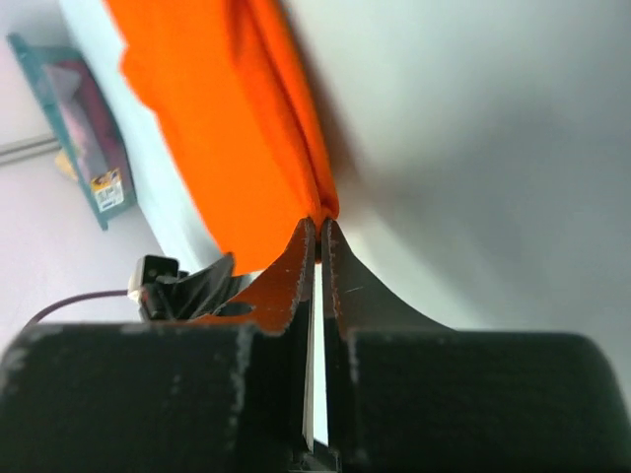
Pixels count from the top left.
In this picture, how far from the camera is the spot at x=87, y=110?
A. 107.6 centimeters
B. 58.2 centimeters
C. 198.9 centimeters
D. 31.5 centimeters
B.
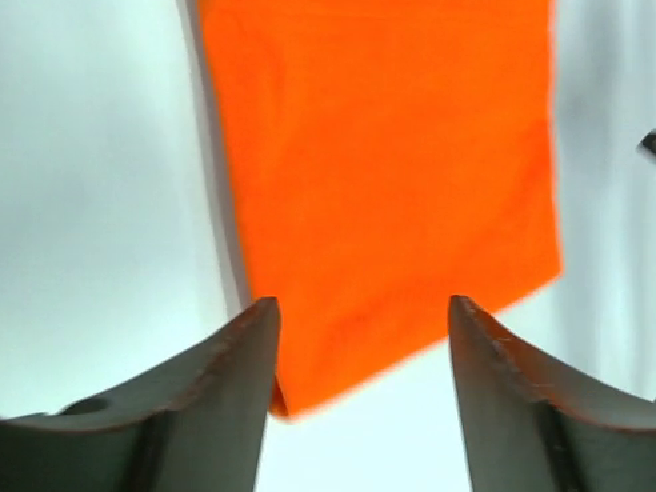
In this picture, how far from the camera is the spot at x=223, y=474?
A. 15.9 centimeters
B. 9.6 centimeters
B.
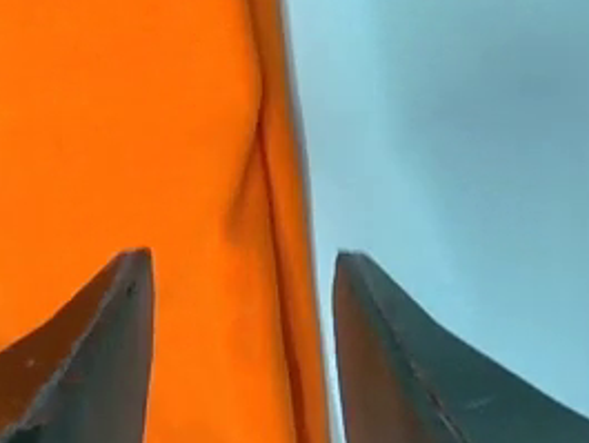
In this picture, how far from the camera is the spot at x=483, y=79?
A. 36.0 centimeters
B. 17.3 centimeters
B.
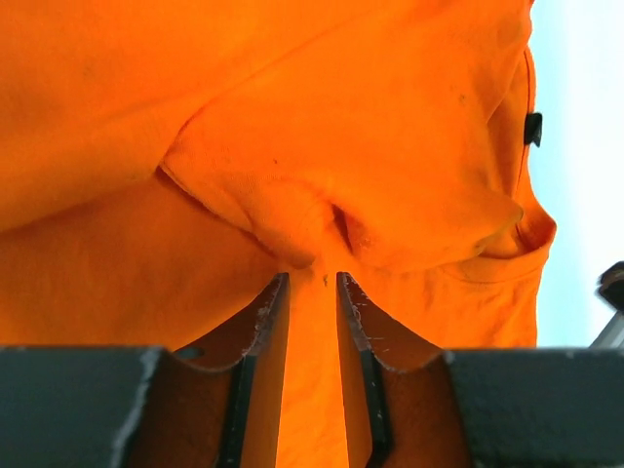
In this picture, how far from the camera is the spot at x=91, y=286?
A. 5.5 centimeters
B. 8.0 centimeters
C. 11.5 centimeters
C.
